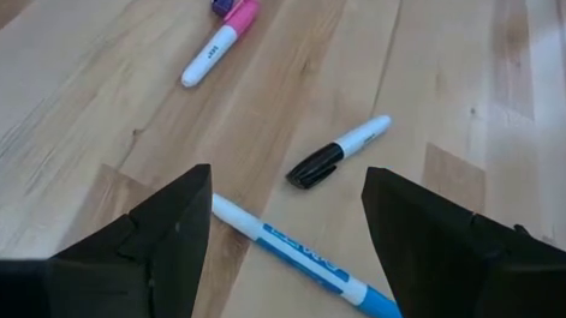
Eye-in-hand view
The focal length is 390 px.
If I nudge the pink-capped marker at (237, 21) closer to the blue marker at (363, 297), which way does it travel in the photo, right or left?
right
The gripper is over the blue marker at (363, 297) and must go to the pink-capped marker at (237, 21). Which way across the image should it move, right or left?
left
